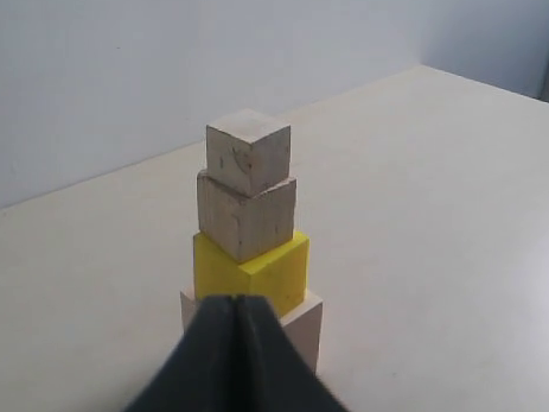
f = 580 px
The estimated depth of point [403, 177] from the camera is 777 millimetres.
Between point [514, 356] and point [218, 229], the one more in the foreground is point [218, 229].
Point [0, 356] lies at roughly 497 millimetres from the camera.
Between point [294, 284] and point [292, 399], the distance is 351 millimetres.
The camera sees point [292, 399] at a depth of 80 millimetres.
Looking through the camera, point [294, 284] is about 430 millimetres away.
